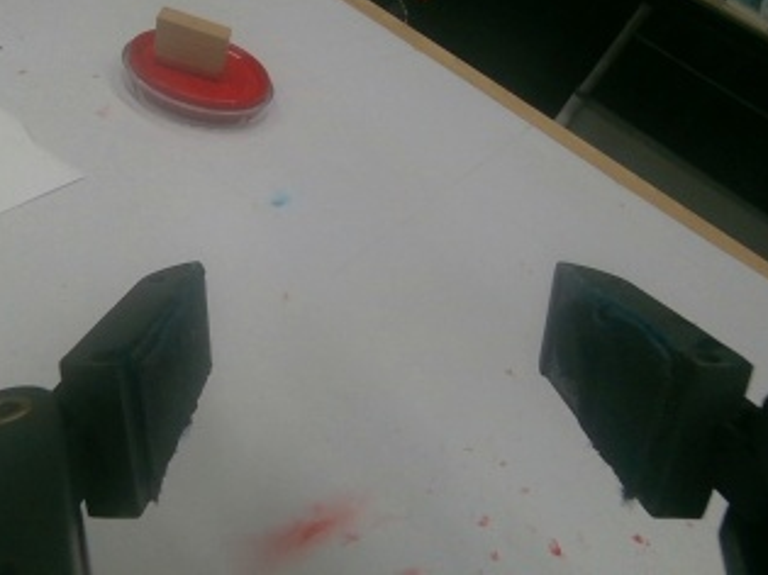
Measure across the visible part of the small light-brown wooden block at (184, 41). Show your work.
Real span: about 3.4 cm
Opposite edges: (157, 33), (225, 53)
Apparent span = sqrt((225 - 157)^2 + (53 - 33)^2) = 71 px
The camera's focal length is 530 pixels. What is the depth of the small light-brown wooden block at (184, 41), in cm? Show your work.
Distance = focal length * real span / apparent span = 530 * 3.4 / 71 = 25.4 cm
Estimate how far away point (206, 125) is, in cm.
27.4
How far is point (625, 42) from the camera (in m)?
1.430
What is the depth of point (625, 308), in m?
0.077
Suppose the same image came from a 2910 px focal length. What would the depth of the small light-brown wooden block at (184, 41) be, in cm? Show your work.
Distance = focal length * real span / apparent span = 2910 * 3.4 / 71 = 139.4 cm
